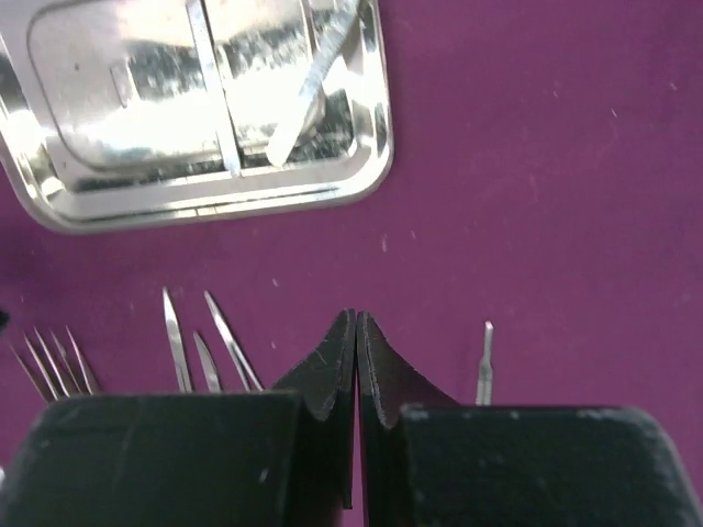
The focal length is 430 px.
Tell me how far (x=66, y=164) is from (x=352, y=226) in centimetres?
18.9

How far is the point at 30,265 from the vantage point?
31.1 cm

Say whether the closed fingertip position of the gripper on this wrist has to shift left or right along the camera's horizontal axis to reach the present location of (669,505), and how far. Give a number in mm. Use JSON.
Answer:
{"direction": "right", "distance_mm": 23}

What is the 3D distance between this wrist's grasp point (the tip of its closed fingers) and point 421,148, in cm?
13.4

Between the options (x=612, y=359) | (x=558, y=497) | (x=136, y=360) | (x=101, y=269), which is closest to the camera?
(x=558, y=497)

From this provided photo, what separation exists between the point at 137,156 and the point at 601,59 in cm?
26.8

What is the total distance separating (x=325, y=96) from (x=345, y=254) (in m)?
0.09

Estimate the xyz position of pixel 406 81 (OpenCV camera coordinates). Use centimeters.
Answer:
(2.5, -10.2, 23.2)

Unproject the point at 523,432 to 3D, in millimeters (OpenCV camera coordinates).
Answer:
(12, 12, 33)

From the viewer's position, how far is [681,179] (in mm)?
232

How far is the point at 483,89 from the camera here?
229 millimetres

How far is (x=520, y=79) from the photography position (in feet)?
0.74

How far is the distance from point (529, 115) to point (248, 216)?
174mm

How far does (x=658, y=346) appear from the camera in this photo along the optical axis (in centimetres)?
27.1

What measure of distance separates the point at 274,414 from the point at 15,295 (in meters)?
0.39

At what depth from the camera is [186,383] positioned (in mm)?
333

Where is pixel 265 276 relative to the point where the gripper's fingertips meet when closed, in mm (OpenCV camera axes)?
(-62, -14, 139)

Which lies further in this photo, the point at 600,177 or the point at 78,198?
the point at 78,198

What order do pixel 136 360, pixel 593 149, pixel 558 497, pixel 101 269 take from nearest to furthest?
pixel 558 497 → pixel 593 149 → pixel 101 269 → pixel 136 360

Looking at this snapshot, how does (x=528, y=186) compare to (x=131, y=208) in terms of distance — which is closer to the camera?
(x=528, y=186)

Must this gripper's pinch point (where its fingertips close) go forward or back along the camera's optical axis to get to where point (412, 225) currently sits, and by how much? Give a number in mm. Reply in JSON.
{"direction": "forward", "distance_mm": 113}

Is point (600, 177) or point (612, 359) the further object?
point (612, 359)

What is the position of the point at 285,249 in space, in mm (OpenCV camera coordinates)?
(-49, -13, 279)

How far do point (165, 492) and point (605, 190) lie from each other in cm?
26.5

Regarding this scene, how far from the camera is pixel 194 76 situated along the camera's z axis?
0.803ft

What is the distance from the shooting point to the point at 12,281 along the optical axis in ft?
1.05

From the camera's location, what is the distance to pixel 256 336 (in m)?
0.31
